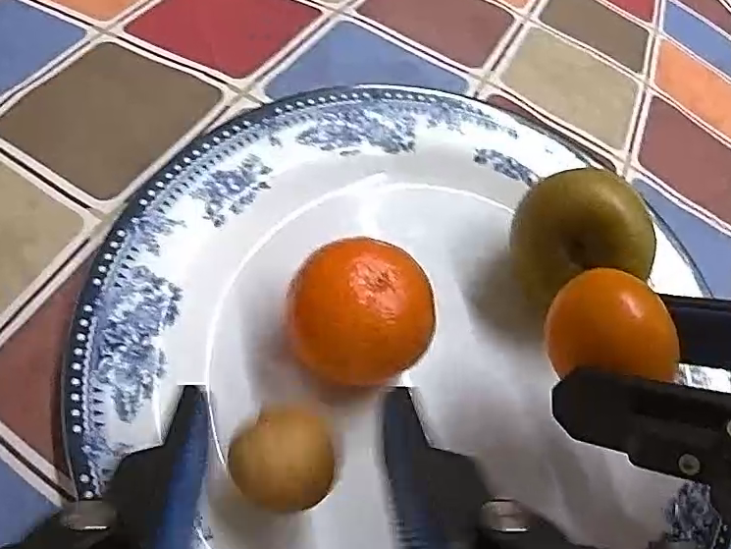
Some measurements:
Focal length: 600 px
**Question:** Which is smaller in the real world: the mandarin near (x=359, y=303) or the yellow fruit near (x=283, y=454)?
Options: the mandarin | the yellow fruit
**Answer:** the yellow fruit

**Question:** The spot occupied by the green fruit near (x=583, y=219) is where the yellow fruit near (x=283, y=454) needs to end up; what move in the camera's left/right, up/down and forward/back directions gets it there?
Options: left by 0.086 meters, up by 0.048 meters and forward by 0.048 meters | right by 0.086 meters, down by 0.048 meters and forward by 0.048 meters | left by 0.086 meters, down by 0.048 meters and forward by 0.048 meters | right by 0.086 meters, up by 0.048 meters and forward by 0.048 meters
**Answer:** right by 0.086 meters, up by 0.048 meters and forward by 0.048 meters

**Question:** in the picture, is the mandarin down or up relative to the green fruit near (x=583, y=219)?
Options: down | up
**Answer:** down

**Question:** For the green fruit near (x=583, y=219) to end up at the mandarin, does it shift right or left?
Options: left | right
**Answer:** left

